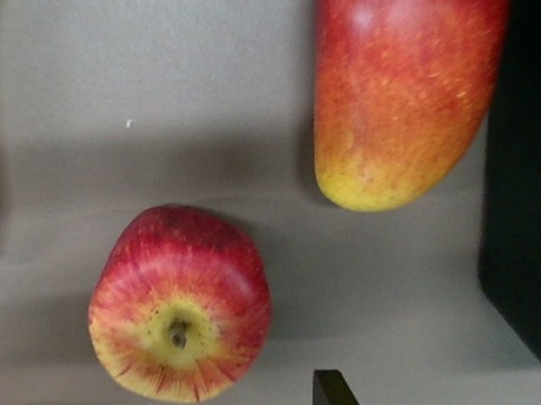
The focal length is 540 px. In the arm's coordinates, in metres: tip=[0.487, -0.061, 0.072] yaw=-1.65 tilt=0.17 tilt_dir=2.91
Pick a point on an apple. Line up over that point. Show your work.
Apple: pixel (180, 306)
Going straight down, the gripper lands at: (163, 346)
Offset right in the picture ~ 0.006 m
Offset up in the picture ~ 0.015 m
Picture right, in the arm's axes = (cos(yaw), sin(yaw)) = (cos(-1.65), sin(-1.65)) = (-0.079, -0.997)
Picture up, in the arm's axes = (-sin(yaw), cos(yaw)) = (0.997, -0.079)
Move = offset right * picture right + offset up * picture up = 0.006 * (-0.079, -0.997) + 0.015 * (0.997, -0.079) = (0.014, -0.007) m
Target = tip + move = (0.487, -0.061) + (0.014, -0.007) = (0.501, -0.068) m
Distance to move = sqrt(0.014**2 + (-0.007)**2) = 0.016 m
Already lined up (within 0.02 m)? 0.016 < 0.02, so yes
